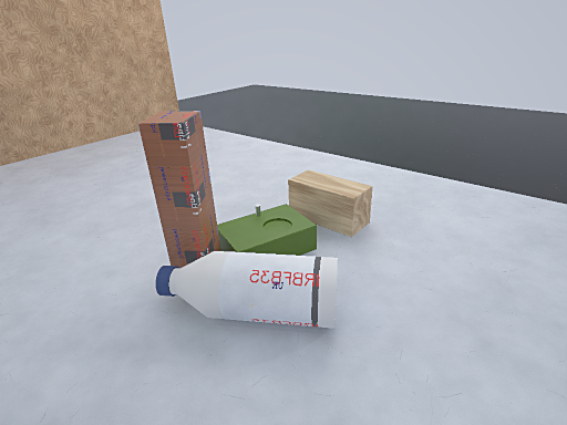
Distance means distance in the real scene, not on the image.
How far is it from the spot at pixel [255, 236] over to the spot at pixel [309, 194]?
Approximately 115mm.
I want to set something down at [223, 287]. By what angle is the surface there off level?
Approximately 54 deg.
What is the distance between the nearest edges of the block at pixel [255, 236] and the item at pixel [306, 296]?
Approximately 19mm.
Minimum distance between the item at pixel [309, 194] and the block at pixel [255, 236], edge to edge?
Approximately 27mm.
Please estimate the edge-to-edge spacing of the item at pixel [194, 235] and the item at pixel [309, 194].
Approximately 142mm.
